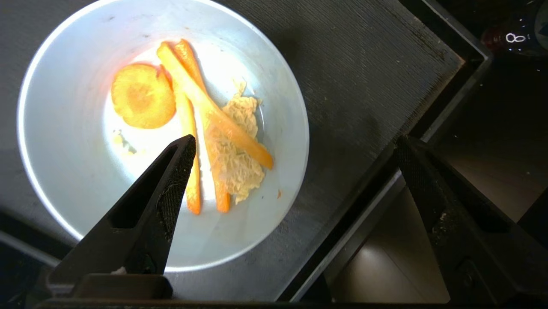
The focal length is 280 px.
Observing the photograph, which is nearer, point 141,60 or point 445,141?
point 141,60

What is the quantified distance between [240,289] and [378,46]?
0.580ft

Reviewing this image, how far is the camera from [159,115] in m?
0.161

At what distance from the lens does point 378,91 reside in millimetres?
170

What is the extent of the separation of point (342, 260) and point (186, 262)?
0.338 feet

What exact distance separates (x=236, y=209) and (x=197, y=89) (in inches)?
2.85

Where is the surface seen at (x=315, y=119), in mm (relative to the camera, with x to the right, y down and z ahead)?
(25, -22, 171)

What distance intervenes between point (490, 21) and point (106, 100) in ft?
0.775

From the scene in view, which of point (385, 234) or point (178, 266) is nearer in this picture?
point (178, 266)

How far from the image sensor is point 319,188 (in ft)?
0.590

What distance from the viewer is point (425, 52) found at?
6.62 inches

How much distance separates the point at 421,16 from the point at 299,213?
140mm

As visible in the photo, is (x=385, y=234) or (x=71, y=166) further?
(x=385, y=234)

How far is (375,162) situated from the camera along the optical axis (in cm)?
17.9

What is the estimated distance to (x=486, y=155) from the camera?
0.189 metres

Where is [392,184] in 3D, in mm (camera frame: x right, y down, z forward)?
(77, 19, 181)

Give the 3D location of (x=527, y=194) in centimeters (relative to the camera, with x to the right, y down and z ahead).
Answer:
(18.1, 2.7, 19.7)

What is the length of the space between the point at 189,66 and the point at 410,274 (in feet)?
0.656

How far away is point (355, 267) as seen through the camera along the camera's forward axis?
0.190 m

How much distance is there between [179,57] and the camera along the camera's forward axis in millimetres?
155

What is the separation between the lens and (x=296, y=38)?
0.162 m
